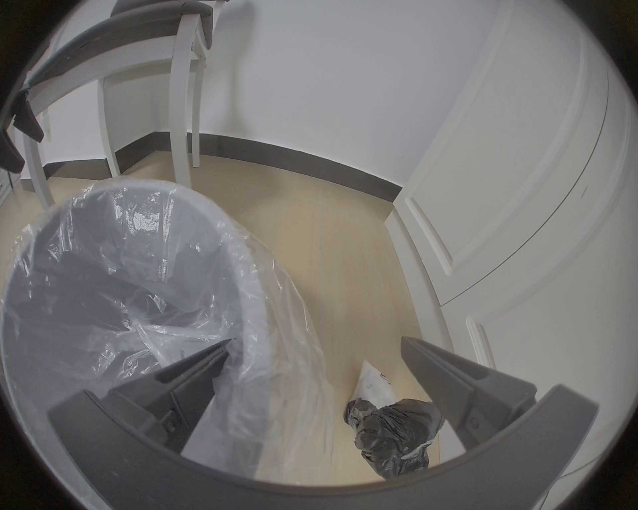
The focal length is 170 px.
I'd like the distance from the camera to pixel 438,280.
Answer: 34.5cm
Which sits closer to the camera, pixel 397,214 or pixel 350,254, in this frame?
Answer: Pixel 350,254
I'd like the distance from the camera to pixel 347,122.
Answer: 53.7cm
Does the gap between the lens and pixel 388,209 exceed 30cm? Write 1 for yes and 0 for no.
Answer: 1
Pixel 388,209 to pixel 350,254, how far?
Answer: 41.4cm
